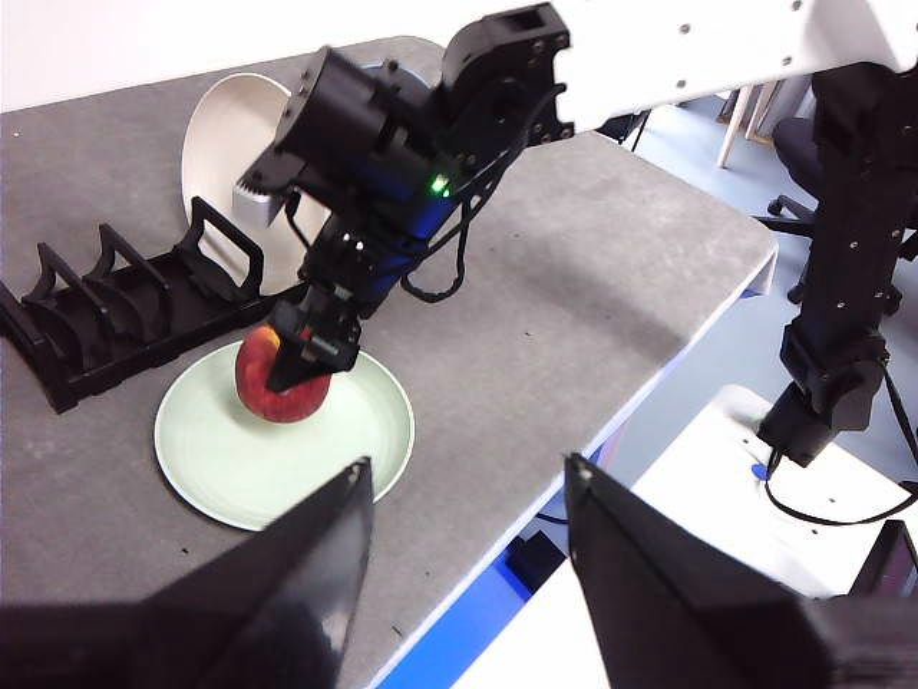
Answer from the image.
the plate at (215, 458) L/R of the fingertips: left
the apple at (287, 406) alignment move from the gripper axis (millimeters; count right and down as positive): (-137, 144)
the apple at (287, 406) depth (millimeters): 493
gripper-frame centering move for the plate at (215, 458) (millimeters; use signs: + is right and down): (-198, 190)
